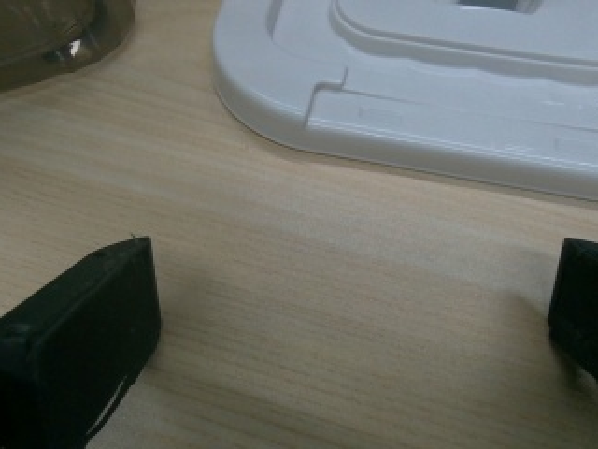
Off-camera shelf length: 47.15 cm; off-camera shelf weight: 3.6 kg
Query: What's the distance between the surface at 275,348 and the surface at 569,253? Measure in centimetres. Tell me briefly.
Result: 6.5 cm or so.
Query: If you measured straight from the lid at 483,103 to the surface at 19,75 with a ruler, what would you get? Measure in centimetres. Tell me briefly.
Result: Roughly 14.7 cm in a straight line.
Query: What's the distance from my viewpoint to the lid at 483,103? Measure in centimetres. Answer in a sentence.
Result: I'd estimate 12.3 cm.
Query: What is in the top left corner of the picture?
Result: A brownish, see-through object
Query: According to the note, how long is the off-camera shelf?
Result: The off-camera shelf is 47.15 cm long.
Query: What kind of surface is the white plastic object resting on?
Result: A light wood-grain surface
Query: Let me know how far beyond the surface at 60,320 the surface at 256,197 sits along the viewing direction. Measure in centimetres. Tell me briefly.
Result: 5.8 cm.
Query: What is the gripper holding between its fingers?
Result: The gripper isn't holding anything.
